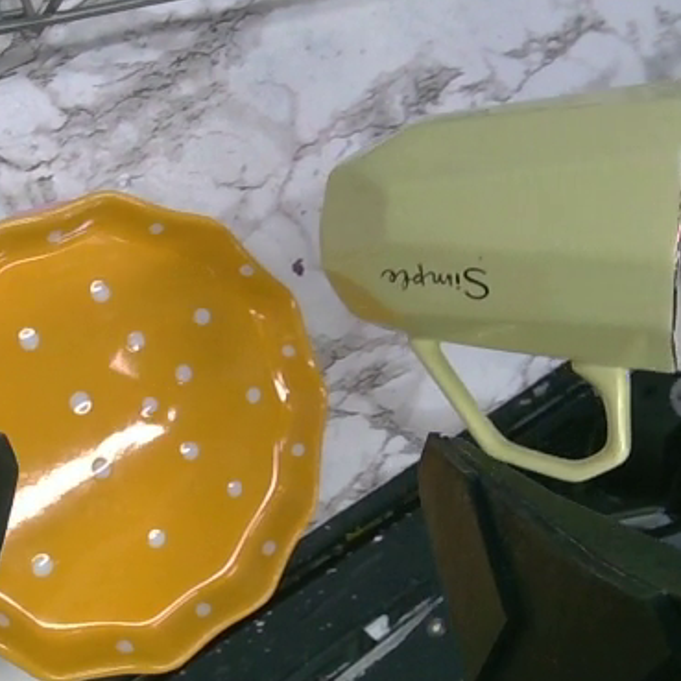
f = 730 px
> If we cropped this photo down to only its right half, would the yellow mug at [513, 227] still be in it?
yes
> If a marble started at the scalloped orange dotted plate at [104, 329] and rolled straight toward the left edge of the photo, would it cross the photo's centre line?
no
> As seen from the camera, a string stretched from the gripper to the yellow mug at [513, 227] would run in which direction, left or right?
right
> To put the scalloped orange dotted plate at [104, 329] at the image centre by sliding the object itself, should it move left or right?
right
